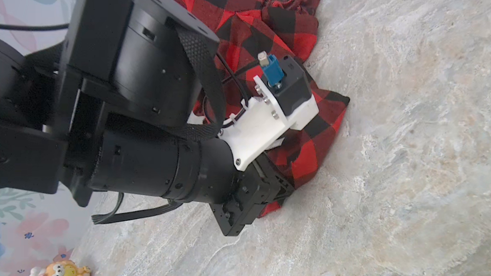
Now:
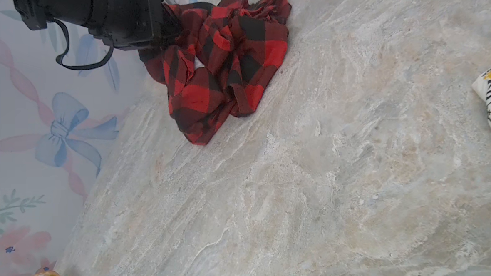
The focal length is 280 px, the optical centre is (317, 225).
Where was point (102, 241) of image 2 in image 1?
[118, 232]
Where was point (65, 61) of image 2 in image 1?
hidden
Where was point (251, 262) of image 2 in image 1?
[270, 267]
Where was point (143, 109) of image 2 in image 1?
hidden
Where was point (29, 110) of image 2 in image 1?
hidden
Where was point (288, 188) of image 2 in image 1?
[312, 191]
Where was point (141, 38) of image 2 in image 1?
moved
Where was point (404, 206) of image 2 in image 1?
[440, 220]
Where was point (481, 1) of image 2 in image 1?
out of view
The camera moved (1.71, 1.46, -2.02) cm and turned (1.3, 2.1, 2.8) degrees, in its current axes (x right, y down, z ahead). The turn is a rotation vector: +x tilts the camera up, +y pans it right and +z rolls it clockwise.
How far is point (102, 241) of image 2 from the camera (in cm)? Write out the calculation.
Match in image 1: (118, 232)
Lens distortion: small
With the camera's turn undone = (118, 232) rotated by (-1.3, -2.1, -2.8) degrees = (103, 249)
Shift in y = 249 - 241 = 8 px, too small to triangulate
Estimated depth ~ 51.5 cm
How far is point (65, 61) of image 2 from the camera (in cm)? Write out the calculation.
Match in image 1: hidden, so can't triangulate
Estimated depth ~ 57.0 cm
